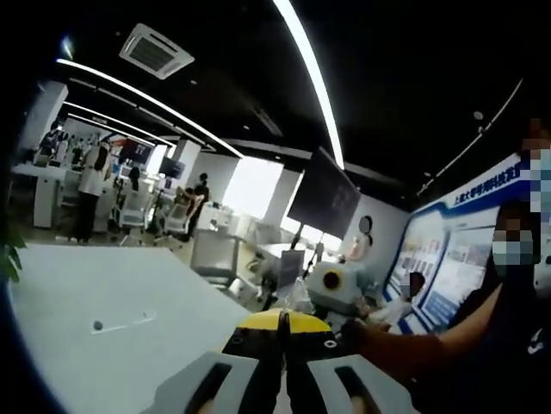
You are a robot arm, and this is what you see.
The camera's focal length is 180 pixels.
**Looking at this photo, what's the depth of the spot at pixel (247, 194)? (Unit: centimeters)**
554.4 cm.

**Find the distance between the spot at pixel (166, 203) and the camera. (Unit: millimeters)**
2961 mm.

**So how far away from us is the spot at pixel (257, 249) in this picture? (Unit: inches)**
94.8 in.

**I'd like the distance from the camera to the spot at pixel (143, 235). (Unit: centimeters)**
256.4 cm.

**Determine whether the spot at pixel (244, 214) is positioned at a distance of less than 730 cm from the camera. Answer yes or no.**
Yes.

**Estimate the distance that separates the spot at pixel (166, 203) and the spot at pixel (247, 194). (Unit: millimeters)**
2864 mm.

